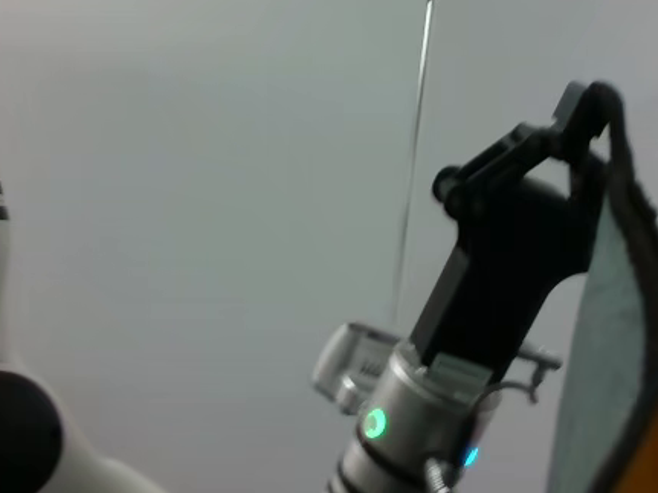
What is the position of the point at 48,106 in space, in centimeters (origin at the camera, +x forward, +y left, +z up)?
(74.2, 22.3, 11.2)

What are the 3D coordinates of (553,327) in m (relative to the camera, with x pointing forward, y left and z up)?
(0.739, -0.180, -0.065)

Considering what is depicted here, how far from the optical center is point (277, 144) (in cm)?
75.6

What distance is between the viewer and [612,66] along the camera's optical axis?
0.812 meters

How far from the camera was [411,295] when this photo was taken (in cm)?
73.4

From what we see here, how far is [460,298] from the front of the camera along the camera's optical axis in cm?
40.1

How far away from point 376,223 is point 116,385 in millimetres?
236

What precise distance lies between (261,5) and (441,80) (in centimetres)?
16.7

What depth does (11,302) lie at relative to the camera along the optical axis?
27.32 inches

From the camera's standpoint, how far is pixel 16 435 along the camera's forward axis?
357mm

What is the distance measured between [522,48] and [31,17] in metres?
0.415

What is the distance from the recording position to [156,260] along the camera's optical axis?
716 millimetres

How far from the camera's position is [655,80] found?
0.813 m

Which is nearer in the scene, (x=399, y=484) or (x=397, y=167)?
(x=399, y=484)

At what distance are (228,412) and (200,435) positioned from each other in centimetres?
2.5

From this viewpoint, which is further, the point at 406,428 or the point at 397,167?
the point at 397,167

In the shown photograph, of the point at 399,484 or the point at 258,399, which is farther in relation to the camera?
the point at 258,399

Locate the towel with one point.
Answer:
[606, 380]
